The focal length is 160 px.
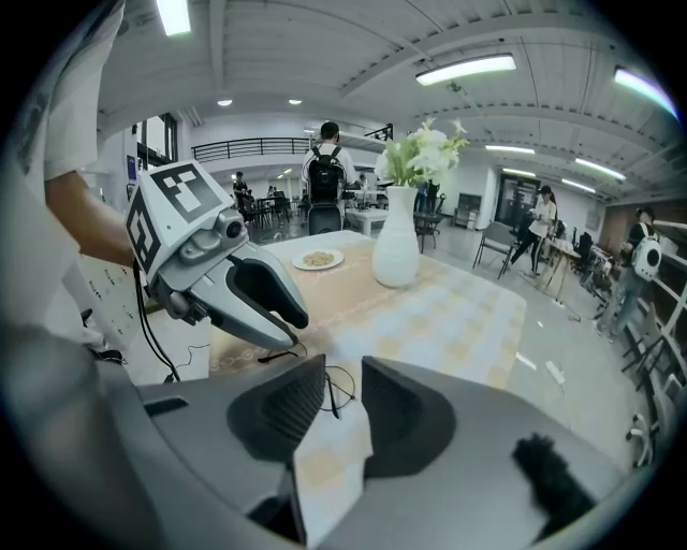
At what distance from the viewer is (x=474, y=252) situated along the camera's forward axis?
2.915 m

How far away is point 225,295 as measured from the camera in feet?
0.381

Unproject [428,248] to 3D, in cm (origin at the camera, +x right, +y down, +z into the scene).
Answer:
(168.9, -56.4, 310.5)

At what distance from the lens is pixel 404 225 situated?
28.8 centimetres

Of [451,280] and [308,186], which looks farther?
[308,186]

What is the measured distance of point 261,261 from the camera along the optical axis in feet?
0.537

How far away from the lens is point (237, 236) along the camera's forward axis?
0.464 ft

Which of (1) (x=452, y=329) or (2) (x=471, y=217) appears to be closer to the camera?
(1) (x=452, y=329)

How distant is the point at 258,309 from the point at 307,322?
0.183 feet

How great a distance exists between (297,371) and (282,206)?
4.841 metres

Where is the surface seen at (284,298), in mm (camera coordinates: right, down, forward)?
(-66, 24, 163)

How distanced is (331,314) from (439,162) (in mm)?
299

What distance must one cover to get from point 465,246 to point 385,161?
4.053m

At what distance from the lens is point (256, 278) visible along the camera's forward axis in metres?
0.166

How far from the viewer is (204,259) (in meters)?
0.112

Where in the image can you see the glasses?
(335, 388)

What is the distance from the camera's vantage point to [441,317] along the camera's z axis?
0.255 metres

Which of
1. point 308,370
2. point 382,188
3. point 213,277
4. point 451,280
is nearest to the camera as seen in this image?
point 308,370
